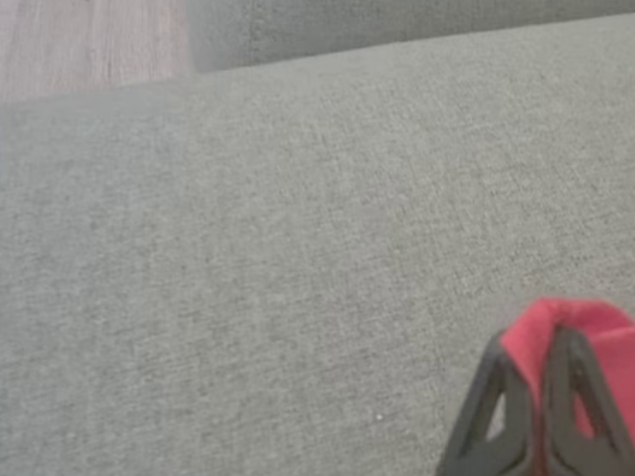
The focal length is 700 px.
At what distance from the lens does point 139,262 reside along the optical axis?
0.220 metres

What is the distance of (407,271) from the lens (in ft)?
0.645

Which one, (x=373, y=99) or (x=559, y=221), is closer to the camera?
(x=559, y=221)

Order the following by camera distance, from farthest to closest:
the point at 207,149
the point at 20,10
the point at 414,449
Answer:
the point at 20,10, the point at 207,149, the point at 414,449

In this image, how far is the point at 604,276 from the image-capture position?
18.0 centimetres

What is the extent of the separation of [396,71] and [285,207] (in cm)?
8.3

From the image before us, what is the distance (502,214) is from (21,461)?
13.6 centimetres

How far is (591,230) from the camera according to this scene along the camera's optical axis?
19.3cm

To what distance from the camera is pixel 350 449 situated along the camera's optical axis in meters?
0.164

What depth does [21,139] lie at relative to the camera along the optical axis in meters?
0.279

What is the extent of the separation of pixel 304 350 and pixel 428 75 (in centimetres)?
13.1

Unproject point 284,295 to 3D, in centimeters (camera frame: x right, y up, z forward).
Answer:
(-0.8, -1.6, 20.0)

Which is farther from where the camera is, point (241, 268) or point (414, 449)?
point (241, 268)

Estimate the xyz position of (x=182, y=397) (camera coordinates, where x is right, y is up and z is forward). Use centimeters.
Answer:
(-3.2, -3.9, 18.5)

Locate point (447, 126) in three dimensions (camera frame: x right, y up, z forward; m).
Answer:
(0.044, 0.039, 0.242)

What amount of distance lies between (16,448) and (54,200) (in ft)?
0.291

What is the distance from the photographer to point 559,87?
247mm

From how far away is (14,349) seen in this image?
207 millimetres

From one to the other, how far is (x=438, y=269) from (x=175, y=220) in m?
0.083

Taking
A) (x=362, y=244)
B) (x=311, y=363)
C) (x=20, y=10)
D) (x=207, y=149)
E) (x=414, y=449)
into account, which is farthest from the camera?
(x=20, y=10)

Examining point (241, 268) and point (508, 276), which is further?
point (241, 268)

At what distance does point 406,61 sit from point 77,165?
120mm

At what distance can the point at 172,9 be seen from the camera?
1002mm
